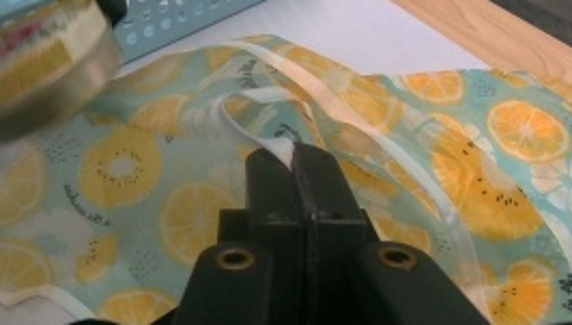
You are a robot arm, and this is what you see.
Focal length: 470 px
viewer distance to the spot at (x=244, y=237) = 8.7 centimeters
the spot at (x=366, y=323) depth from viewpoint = 7.4 centimeters
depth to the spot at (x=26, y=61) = 14.5 centimeters
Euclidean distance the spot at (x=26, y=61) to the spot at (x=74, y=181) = 10.1 centimeters
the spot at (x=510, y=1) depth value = 152.5 centimeters
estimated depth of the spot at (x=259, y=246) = 8.0 centimeters
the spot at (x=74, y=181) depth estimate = 23.2 centimeters
